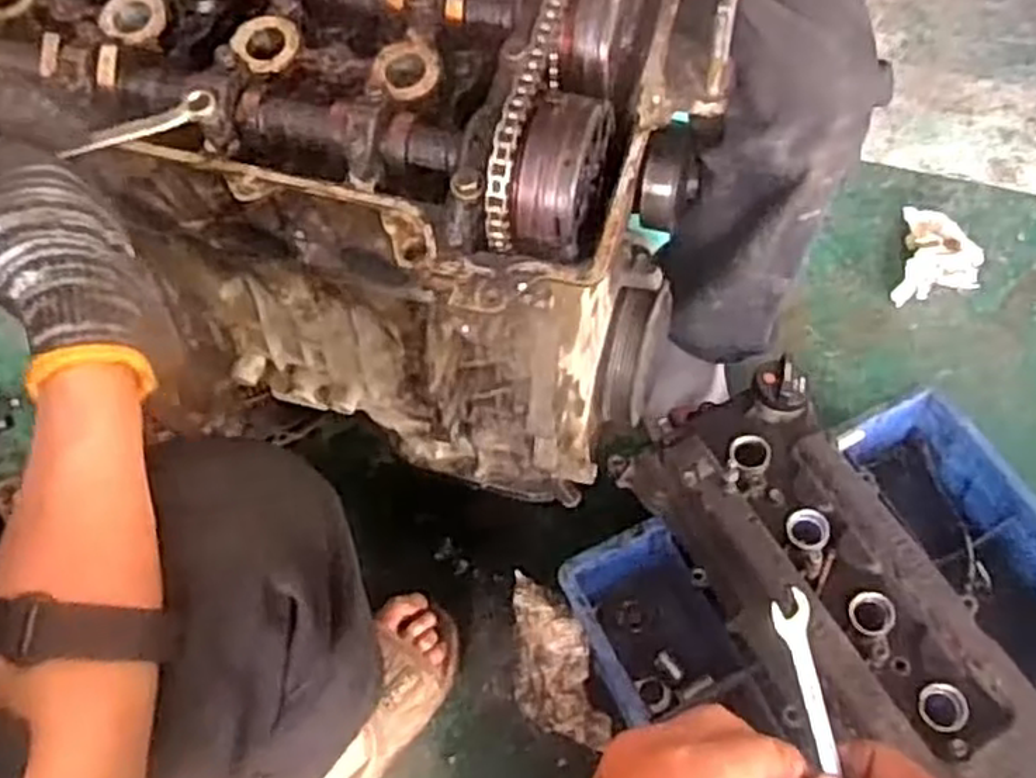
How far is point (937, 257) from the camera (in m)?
1.097
